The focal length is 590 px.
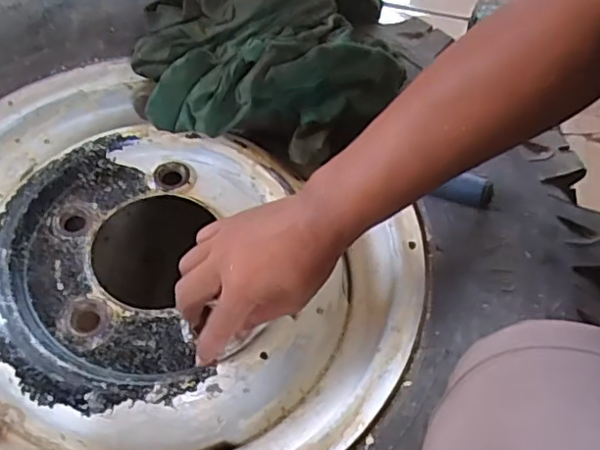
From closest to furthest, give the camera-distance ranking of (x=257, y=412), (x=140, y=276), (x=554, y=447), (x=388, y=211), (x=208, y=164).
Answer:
(x=554, y=447)
(x=388, y=211)
(x=257, y=412)
(x=208, y=164)
(x=140, y=276)

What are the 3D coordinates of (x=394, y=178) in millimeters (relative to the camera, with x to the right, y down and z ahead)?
(61, -30, 383)

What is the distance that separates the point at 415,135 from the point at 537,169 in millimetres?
212

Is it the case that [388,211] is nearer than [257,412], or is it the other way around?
[388,211]

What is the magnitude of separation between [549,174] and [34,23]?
1.685 ft

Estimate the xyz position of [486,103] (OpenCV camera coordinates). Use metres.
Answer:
(0.108, -0.070, 0.343)

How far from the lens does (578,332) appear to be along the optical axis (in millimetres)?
251

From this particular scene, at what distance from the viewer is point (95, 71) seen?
1.935 ft

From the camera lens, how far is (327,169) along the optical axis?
412 mm

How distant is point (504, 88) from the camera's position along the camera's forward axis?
0.336 metres

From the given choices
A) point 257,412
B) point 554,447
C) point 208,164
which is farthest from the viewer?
point 208,164

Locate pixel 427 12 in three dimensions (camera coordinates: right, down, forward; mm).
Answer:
(218, -364, 1006)

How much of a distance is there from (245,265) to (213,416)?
0.117m

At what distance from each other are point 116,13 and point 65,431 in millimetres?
404

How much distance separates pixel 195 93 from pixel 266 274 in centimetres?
19.8

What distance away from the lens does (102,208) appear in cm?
52.9

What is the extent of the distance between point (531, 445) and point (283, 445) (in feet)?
0.865

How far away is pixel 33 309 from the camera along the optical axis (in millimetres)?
465

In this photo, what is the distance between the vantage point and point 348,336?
0.501 m

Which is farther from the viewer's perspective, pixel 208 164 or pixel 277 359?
pixel 208 164

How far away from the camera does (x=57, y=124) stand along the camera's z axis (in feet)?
1.927

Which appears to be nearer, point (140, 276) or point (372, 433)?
point (372, 433)

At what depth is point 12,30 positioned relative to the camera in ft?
1.864
